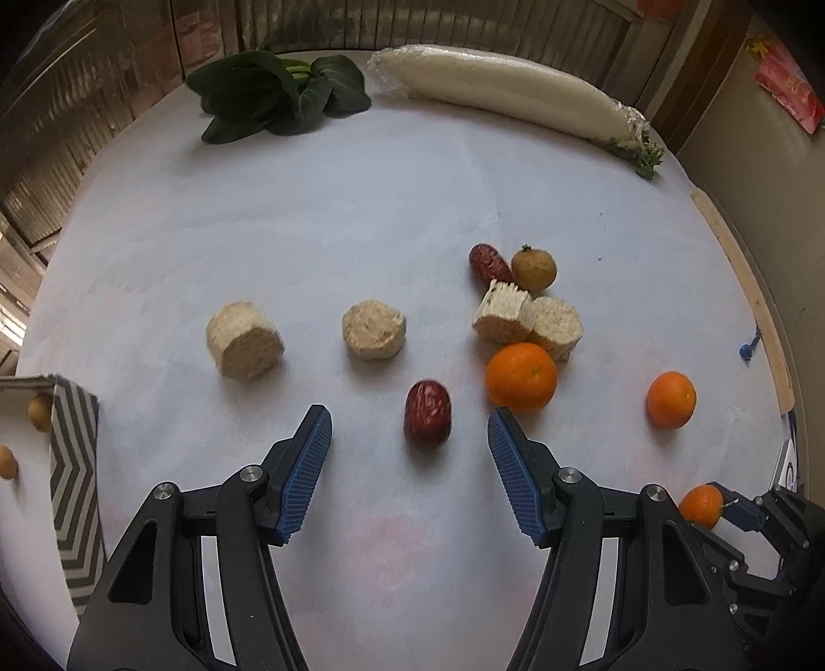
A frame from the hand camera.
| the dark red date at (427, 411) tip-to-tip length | 26 mm. |
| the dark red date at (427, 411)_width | 18 mm. |
